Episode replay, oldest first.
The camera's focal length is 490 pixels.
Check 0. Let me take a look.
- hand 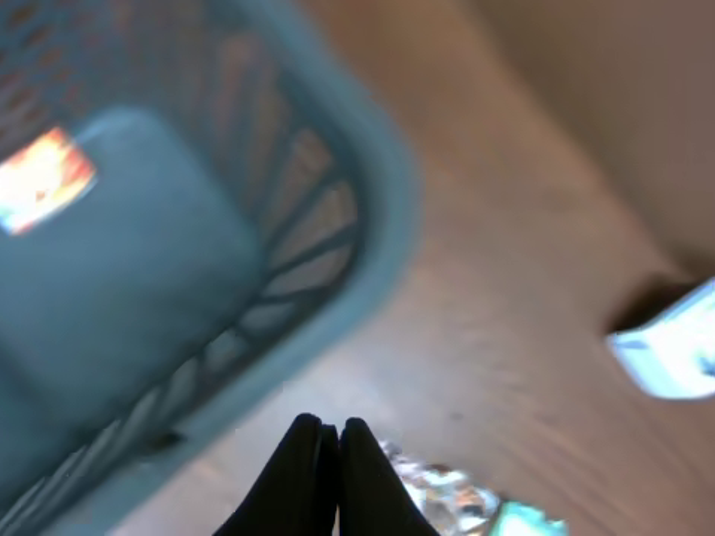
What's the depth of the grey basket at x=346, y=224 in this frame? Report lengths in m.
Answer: 0.254
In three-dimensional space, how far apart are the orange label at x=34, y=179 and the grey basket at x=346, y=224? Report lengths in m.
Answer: 0.297
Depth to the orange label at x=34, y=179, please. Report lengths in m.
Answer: 0.385
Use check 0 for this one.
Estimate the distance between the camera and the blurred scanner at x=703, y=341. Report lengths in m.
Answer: 0.512
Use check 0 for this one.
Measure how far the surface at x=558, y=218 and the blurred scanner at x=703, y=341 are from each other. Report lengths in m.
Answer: 0.193
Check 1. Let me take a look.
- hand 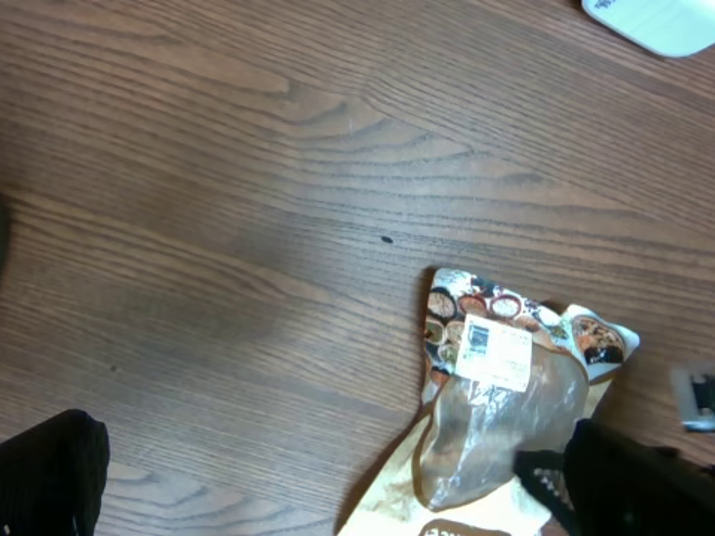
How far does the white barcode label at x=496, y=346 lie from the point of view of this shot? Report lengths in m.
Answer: 0.352
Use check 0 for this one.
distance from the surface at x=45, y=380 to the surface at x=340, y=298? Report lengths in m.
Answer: 0.323
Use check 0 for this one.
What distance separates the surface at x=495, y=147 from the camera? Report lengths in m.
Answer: 0.566
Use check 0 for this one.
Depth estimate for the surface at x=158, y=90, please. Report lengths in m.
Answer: 0.402
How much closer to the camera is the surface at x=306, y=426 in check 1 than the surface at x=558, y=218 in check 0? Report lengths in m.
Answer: 0.229
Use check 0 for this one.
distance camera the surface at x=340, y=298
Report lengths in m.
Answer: 0.209
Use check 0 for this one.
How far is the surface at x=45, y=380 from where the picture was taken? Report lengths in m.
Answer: 0.390
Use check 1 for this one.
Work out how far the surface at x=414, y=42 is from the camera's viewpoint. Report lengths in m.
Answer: 0.324
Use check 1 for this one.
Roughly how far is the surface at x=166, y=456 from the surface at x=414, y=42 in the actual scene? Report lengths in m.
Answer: 0.332
